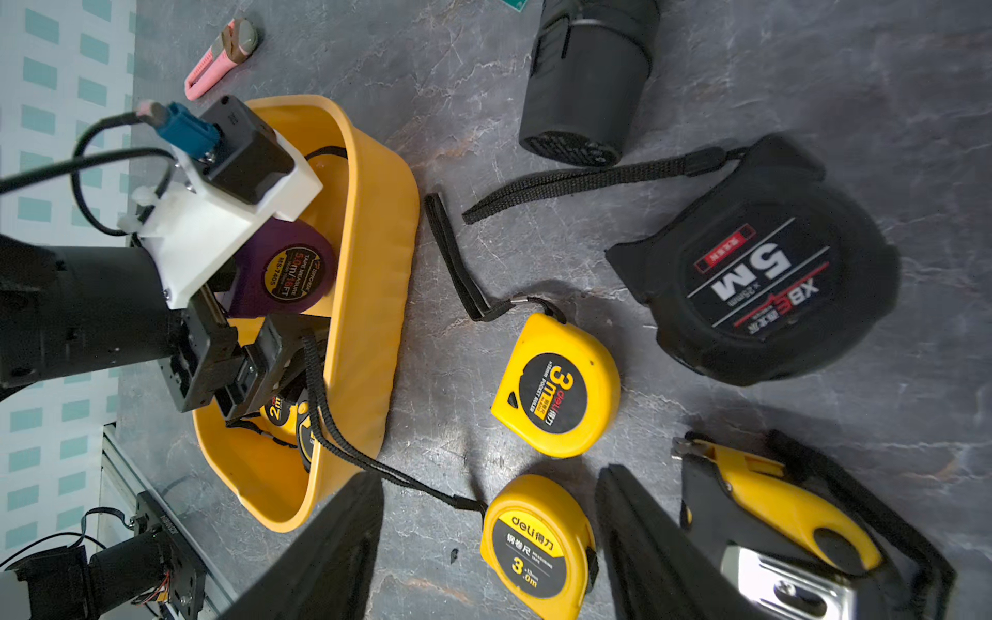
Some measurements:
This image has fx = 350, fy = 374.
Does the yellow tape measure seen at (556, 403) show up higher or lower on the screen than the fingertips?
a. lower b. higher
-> b
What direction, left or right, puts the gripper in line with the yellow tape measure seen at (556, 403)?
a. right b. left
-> a
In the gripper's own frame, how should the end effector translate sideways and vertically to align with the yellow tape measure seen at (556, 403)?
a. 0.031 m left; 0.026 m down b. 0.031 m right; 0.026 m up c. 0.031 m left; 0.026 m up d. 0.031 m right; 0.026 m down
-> d
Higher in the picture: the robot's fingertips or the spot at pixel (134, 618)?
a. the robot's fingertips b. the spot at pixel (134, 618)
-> a
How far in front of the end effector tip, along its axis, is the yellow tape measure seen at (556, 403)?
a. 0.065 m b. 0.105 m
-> a
